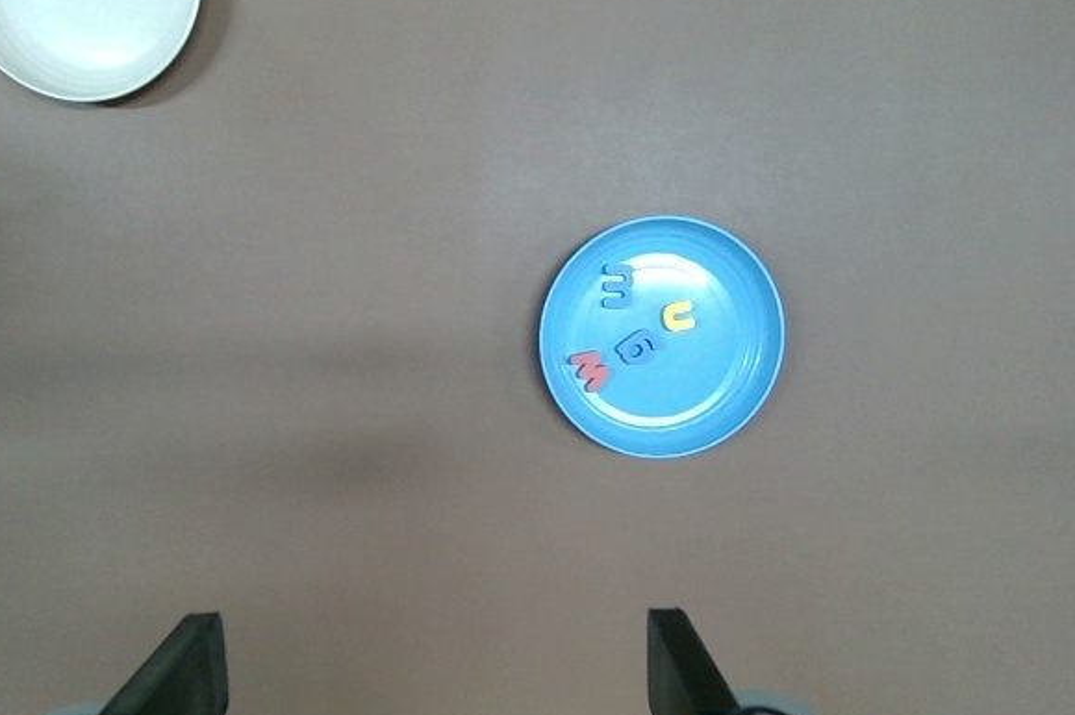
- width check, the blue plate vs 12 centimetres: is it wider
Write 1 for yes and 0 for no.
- 1
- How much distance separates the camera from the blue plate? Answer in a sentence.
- The blue plate appears at a camera distance of 59.7 centimetres.
